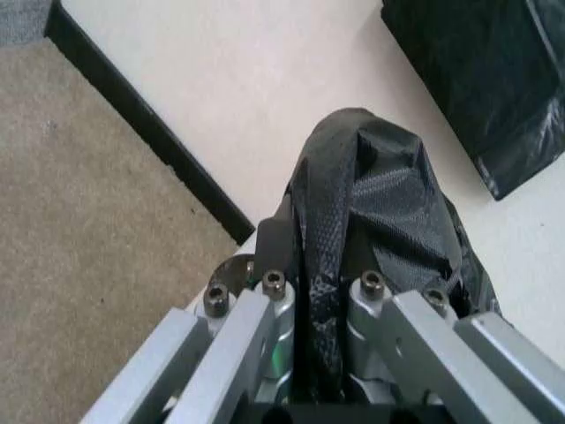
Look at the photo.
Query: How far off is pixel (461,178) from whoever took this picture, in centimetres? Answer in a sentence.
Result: The camera is separated from pixel (461,178) by 47.3cm.
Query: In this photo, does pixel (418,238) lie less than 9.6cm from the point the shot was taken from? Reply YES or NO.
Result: NO.
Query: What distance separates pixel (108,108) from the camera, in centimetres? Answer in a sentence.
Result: Pixel (108,108) lies at roughly 52.0cm from the camera.
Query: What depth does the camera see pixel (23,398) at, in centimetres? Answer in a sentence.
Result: Along the camera's viewing axis, pixel (23,398) is 28.8cm out.
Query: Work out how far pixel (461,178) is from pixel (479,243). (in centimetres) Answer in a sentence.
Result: In the real scene, pixel (461,178) and pixel (479,243) are separated by 10.7cm, point to point.
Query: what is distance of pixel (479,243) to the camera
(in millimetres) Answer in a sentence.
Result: The distance from the camera to pixel (479,243) is 509mm.
